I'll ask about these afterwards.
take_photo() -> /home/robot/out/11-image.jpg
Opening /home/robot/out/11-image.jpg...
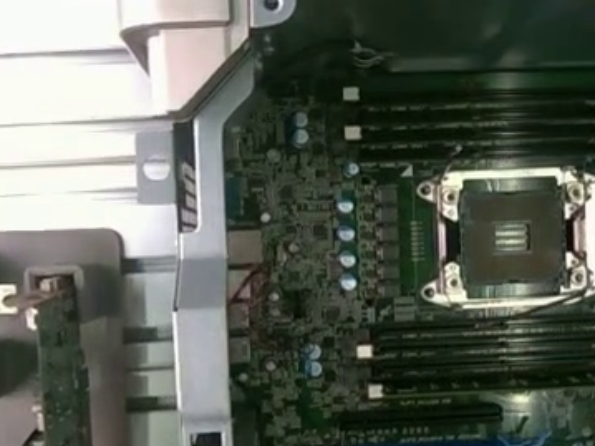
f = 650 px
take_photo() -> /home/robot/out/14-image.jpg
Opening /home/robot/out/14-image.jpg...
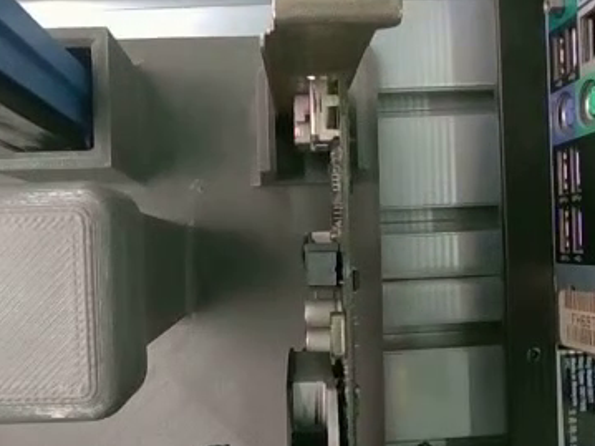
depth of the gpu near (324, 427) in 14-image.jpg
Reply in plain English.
Relative to the camera, the gpu near (324, 427) in 14-image.jpg sits at a depth of 14cm.
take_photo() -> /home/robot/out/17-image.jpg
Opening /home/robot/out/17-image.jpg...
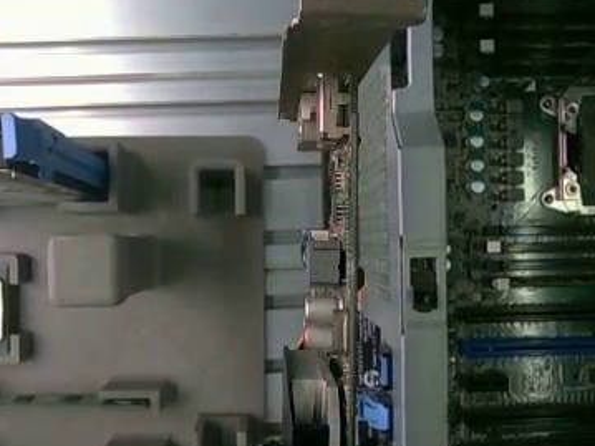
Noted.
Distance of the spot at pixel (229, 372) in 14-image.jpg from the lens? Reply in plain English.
The spot at pixel (229, 372) in 14-image.jpg has a depth from the camera of 21cm.
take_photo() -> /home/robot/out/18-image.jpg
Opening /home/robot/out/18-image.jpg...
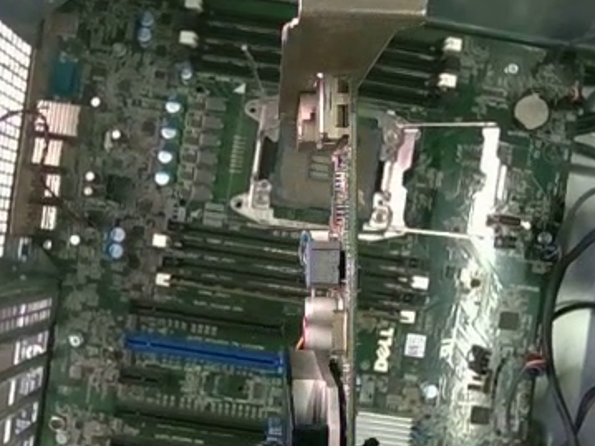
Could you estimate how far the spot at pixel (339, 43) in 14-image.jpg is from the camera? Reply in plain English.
The camera is separated from the spot at pixel (339, 43) in 14-image.jpg by 11cm.
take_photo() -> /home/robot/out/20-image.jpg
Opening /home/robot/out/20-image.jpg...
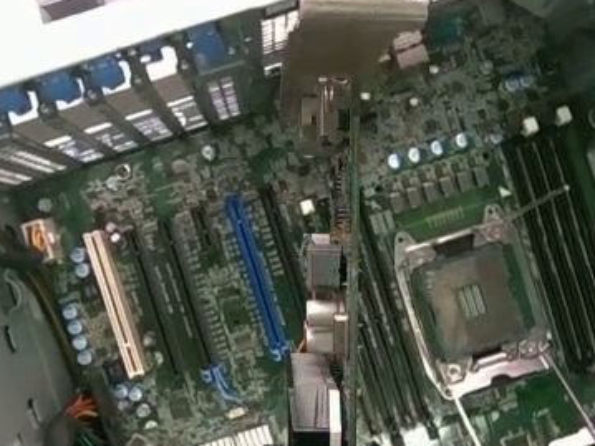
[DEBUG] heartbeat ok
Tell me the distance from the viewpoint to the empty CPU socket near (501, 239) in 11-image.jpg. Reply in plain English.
The image puts the empty CPU socket near (501, 239) in 11-image.jpg at a depth of 36cm.
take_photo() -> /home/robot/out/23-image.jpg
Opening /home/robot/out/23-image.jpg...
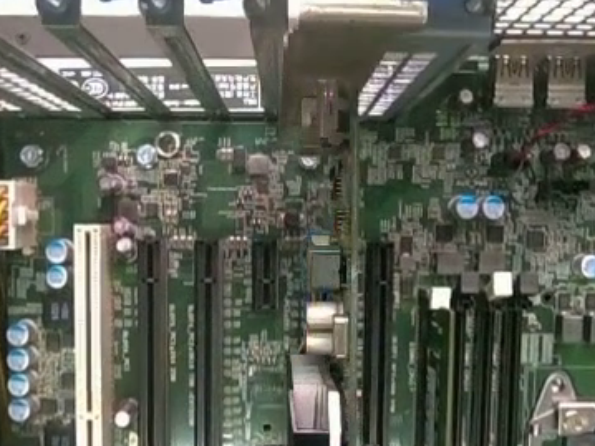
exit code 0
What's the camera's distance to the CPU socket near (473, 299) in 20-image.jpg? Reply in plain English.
The camera is separated from the CPU socket near (473, 299) in 20-image.jpg by 38cm.
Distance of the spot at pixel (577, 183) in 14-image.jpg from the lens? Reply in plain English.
From where the picture was taken, the spot at pixel (577, 183) in 14-image.jpg is about 19cm away.
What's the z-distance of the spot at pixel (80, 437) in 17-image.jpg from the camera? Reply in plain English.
The spot at pixel (80, 437) in 17-image.jpg has a depth from the camera of 39cm.
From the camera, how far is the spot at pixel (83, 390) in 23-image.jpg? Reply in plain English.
Relative to the camera, the spot at pixel (83, 390) in 23-image.jpg sits at a depth of 22cm.
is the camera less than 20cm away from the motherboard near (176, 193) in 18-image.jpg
no
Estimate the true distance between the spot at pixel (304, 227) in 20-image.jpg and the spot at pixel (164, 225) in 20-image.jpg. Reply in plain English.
The vector from the spot at pixel (304, 227) in 20-image.jpg to the spot at pixel (164, 225) in 20-image.jpg has a length of 8cm.
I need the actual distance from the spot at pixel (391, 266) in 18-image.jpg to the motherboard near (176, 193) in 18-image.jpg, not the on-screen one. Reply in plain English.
Between the spot at pixel (391, 266) in 18-image.jpg and the motherboard near (176, 193) in 18-image.jpg, the distance is 13cm.
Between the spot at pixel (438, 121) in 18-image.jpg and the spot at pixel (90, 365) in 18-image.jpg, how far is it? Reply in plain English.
The direct distance between the spot at pixel (90, 365) in 18-image.jpg and the spot at pixel (438, 121) in 18-image.jpg works out to 25cm.
